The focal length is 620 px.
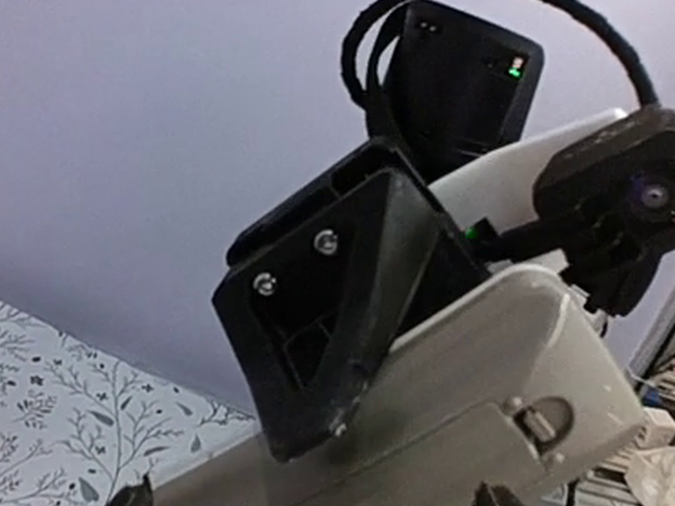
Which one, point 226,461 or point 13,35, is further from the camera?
point 13,35

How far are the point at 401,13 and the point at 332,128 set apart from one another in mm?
447

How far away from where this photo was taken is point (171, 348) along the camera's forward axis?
0.800 m

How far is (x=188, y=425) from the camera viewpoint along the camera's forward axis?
0.691m

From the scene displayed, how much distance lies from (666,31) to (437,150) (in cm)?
52.4

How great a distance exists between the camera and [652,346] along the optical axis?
710 millimetres

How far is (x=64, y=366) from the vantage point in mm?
693

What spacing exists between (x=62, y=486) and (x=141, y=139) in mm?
404

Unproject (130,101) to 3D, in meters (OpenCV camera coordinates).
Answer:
(-0.246, -0.178, 0.691)

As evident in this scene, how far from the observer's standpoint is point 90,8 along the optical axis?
2.151 ft

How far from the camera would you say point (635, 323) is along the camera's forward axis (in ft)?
2.345

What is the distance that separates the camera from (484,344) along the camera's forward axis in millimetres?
116

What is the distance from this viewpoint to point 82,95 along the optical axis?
69.4cm

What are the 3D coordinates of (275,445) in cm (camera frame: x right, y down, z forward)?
(-1.2, 3.7, 11.6)

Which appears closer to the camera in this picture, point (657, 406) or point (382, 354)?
point (382, 354)

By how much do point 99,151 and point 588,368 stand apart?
0.708 meters

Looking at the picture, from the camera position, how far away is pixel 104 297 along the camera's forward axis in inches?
31.01

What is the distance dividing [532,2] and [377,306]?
58.3cm

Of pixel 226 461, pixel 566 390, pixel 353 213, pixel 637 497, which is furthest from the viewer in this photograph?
pixel 637 497

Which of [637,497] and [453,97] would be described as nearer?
[453,97]

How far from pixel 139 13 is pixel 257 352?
0.621 m

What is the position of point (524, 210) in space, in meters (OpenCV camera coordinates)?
(0.058, -0.013, 0.185)

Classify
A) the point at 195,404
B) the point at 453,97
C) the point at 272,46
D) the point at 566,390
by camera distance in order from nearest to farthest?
the point at 566,390
the point at 453,97
the point at 272,46
the point at 195,404
